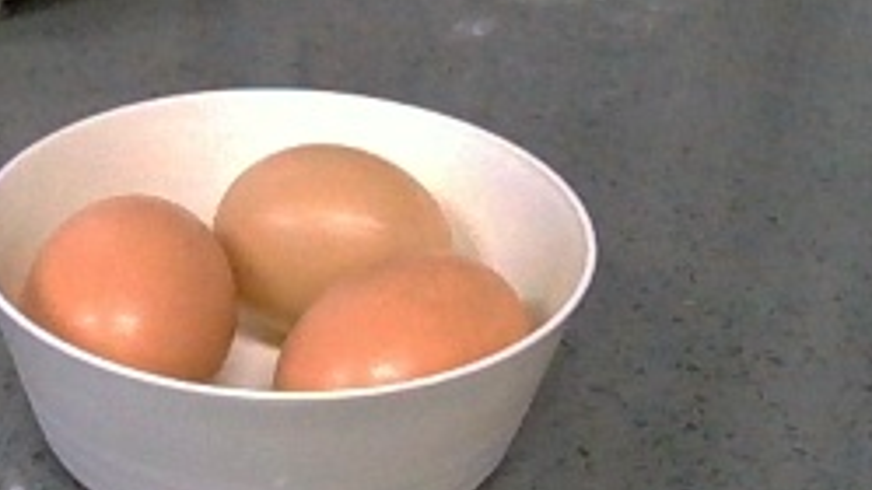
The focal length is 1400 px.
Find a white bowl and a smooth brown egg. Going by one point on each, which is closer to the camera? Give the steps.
White bowl: at (236, 467), depth ≈ 23.0 cm
Smooth brown egg: at (313, 215), depth ≈ 28.2 cm
Compare the depths: 23.0 < 28.2
Answer: white bowl
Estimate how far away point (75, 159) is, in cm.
29.5
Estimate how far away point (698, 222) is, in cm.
37.0
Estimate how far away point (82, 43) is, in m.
0.471
